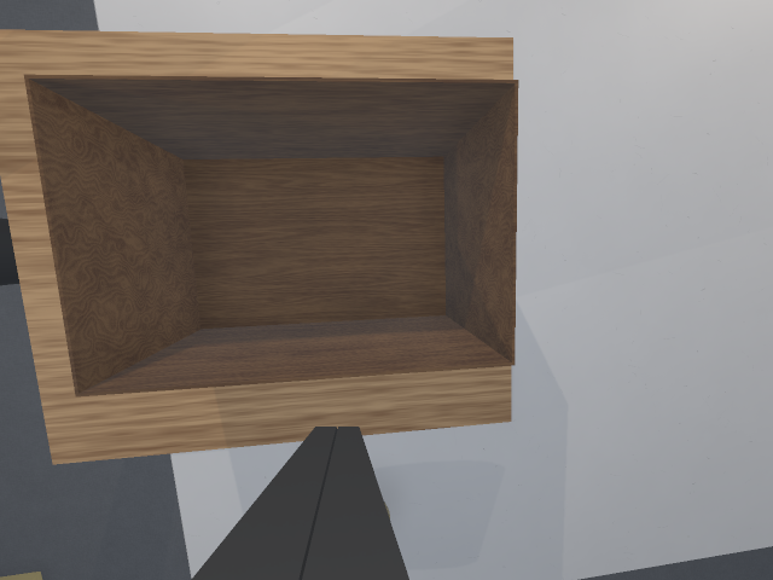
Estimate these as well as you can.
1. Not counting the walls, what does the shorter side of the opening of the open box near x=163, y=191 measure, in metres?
about 0.16 m
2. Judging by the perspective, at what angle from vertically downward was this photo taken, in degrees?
about 9°
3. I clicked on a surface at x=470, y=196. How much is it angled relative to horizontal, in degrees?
about 90°
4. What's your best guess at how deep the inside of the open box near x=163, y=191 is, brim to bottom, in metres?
about 0.15 m
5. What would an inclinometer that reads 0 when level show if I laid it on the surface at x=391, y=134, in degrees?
about 90°
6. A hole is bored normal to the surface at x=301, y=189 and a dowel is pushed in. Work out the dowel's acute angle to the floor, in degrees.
about 90°
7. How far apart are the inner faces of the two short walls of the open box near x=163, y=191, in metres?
about 0.25 m
